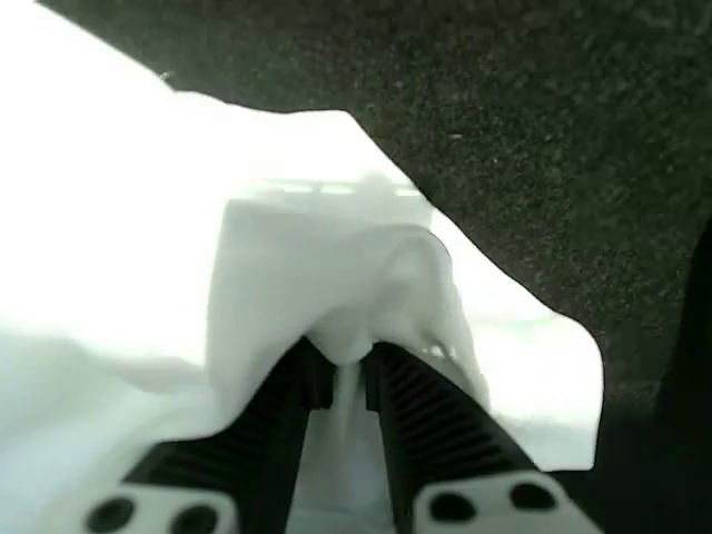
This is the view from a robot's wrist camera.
Is point (475,317) in front of point (491,159), as seen from the camera?
Nope
For my depth test, please say which of point (317,72) and point (322,313) is the farther object.
point (322,313)
Any idea how far point (317,72) is from point (475,317), in mm? Roughly is fine. Digits only.
74
Tell me how far it is between point (636,239) and point (491,159). Answer in mm. Roughly is fine. Digits only.
40
Could you check if point (584,216) is closer to the camera than 80 millimeters?
Nope
So how far away from us is point (580,215) in this picture, in mm? Roughly is fine. Digits only.
116
